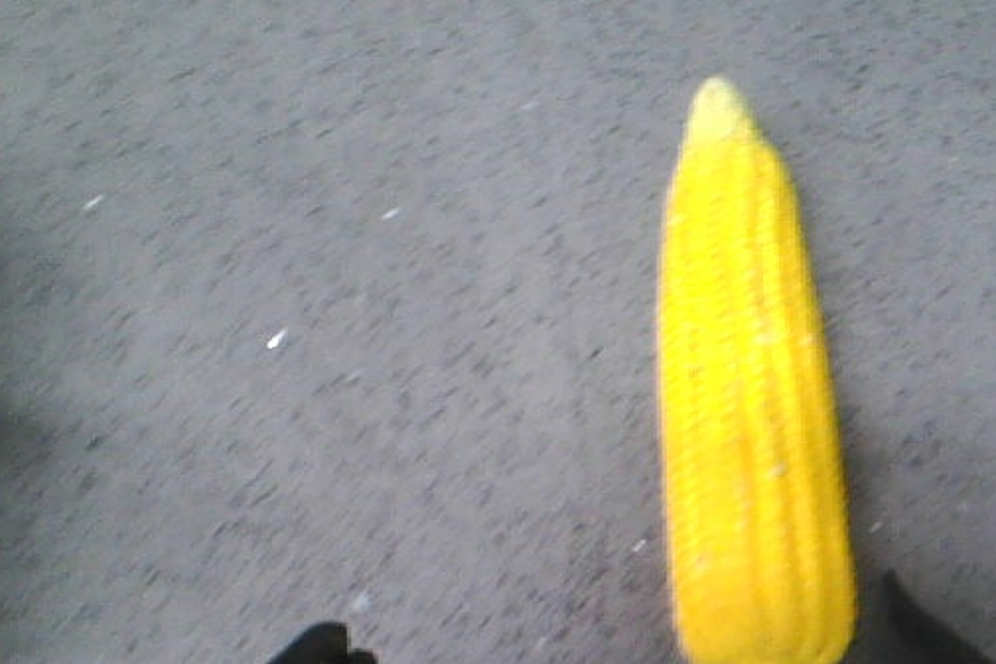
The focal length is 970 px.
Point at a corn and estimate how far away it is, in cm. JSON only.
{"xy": [754, 477], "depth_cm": 25.1}
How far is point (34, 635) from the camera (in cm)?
28.6
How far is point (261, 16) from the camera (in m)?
0.361
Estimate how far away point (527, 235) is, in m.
0.329
